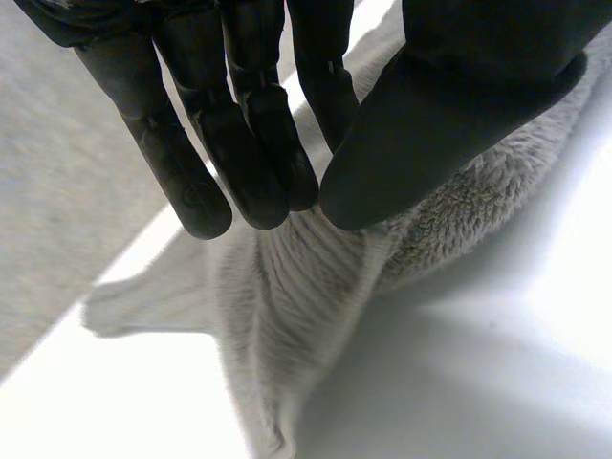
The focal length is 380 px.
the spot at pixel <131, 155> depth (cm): 58.6
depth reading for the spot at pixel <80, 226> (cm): 55.1
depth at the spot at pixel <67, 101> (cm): 53.1
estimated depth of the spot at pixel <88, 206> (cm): 55.5
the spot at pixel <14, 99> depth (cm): 49.7
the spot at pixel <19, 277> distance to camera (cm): 51.3
